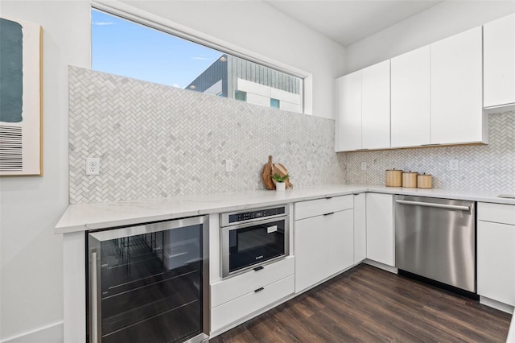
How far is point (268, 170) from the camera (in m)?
2.545
